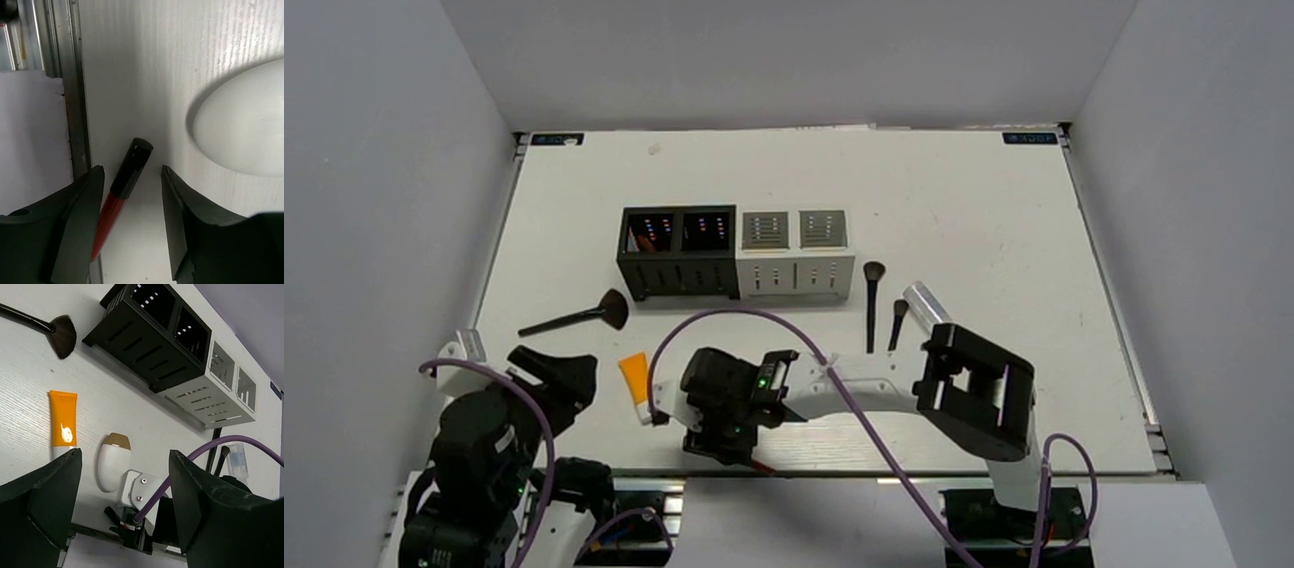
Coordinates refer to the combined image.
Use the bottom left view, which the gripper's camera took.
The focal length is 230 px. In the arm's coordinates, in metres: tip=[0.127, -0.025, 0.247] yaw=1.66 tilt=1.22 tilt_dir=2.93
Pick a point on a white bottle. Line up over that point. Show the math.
White bottle: pixel (110, 461)
Spot straight below the gripper: (24, 468)
Error right in the picture ≈ 0.131 m
Error up in the picture ≈ 0.015 m
Picture right, in the arm's axes = (cos(yaw), sin(yaw)) = (cos(1.66), sin(1.66)) = (-0.089, 0.996)
Picture up, in the arm's axes = (-sin(yaw), cos(yaw)) = (-0.996, -0.089)
Move = error right · picture right + error up · picture up = 0.131 · (-0.089, 0.996) + 0.015 · (-0.996, -0.089) = (-0.027, 0.129) m
New position = tip + move = (0.127, -0.025) + (-0.027, 0.129) = (0.100, 0.104) m
Length of the move = √((-0.027)² + 0.129²) = 0.132 m
Lined up before moving (within 0.02 m)? 0.132 ≥ 0.02, so no
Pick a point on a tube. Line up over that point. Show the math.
Tube: pixel (62, 422)
Spot straight below the gripper: (24, 468)
Error right in the picture ≈ 0.046 m
Error up in the picture ≈ 0.071 m
Picture right, in the arm's axes = (cos(yaw), sin(yaw)) = (cos(1.66), sin(1.66)) = (-0.089, 0.996)
Picture up, in the arm's axes = (-sin(yaw), cos(yaw)) = (-0.996, -0.089)
Move = error right · picture right + error up · picture up = 0.046 · (-0.089, 0.996) + 0.071 · (-0.996, -0.089) = (-0.075, 0.039) m
New position = tip + move = (0.127, -0.025) + (-0.075, 0.039) = (0.052, 0.014) m
Length of the move = √((-0.075)² + 0.039²) = 0.085 m
Lined up before moving (within 0.02 m)? 0.085 ≥ 0.02, so no
